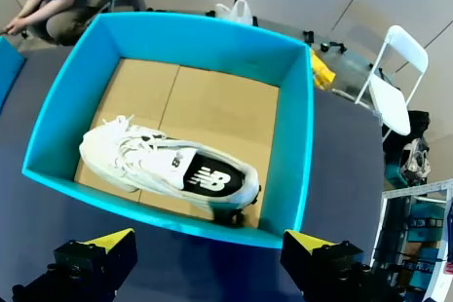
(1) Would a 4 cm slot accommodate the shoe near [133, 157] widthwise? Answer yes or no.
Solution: no
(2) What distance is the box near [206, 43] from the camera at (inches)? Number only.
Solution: 12.6
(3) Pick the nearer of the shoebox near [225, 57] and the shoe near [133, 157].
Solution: shoe
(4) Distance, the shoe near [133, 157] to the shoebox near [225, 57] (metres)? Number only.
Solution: 0.242
